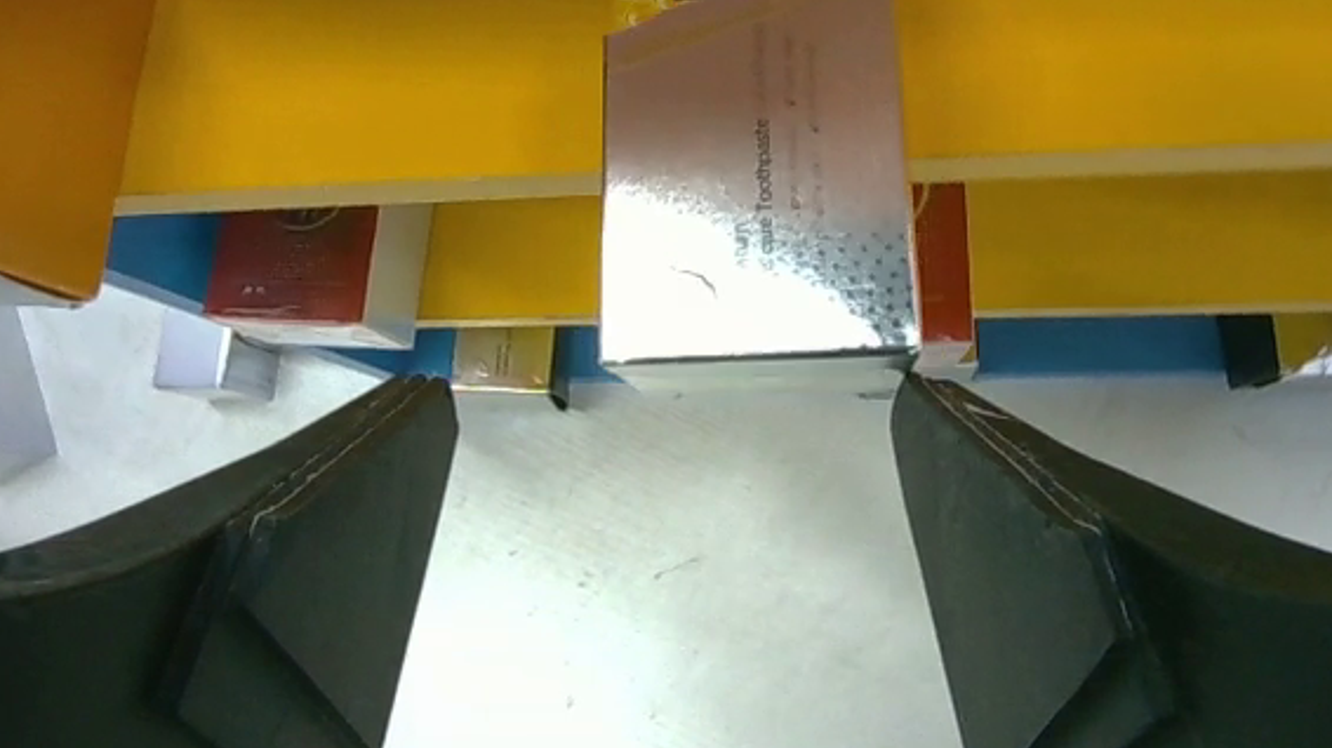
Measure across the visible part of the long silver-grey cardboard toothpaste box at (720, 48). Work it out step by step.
Physical span ≈ 4.5 cm
Opposite edges: (608, 48), (895, 48)
Span in pixels = 895 − 608 = 287 px
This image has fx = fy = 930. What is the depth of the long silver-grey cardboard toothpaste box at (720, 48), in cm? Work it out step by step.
Depth = focal length × physical span / span in pixels = 930 × 4.5 / 287 = 14.6 cm
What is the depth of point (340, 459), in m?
0.107
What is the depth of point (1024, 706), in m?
0.097
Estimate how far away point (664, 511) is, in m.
0.435
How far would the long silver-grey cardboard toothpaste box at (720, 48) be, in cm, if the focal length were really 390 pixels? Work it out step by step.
Depth = focal length × physical span / span in pixels = 390 × 4.5 / 287 = 6.1 cm
